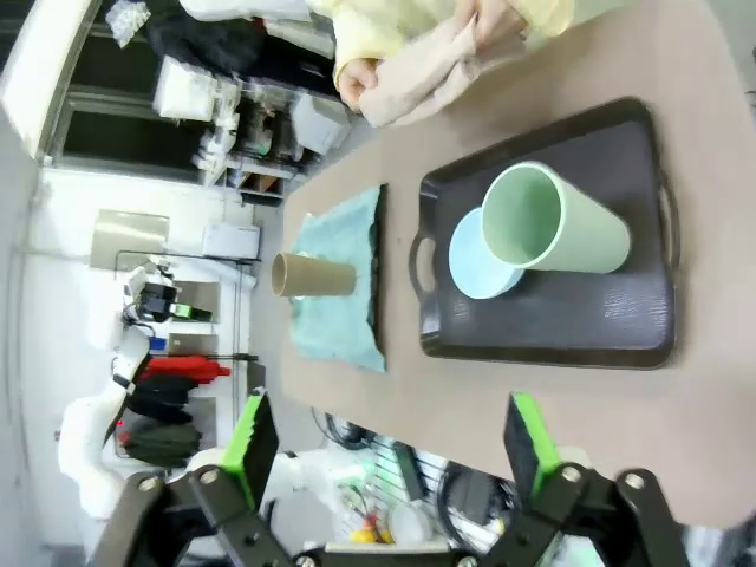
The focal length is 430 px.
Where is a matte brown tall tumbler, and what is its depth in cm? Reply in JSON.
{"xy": [298, 274], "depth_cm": 78.5}
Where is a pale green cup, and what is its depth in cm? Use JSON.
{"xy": [541, 225], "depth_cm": 39.8}
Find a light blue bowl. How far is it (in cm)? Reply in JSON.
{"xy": [481, 277], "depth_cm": 51.8}
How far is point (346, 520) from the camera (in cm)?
113.7
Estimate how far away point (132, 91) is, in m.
3.631
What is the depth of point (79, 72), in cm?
326.6
